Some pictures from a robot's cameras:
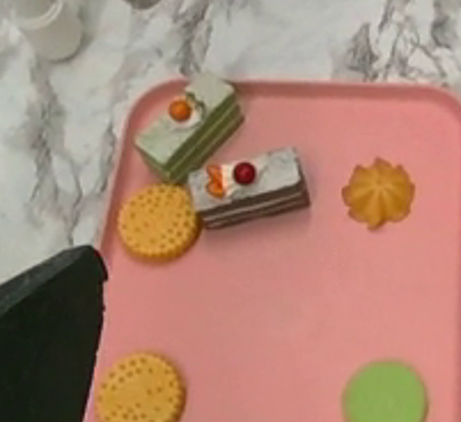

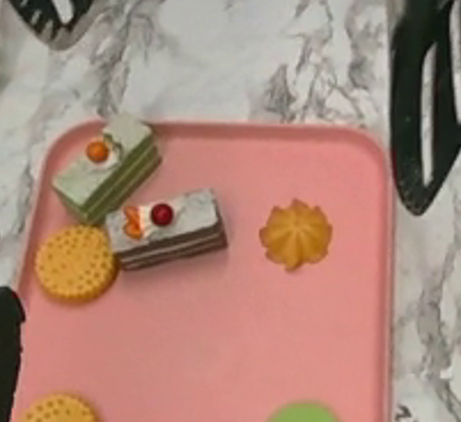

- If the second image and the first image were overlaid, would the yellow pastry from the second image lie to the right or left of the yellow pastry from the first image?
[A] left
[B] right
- A
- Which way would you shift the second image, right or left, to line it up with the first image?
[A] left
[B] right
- B
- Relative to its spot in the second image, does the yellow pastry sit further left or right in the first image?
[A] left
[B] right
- B
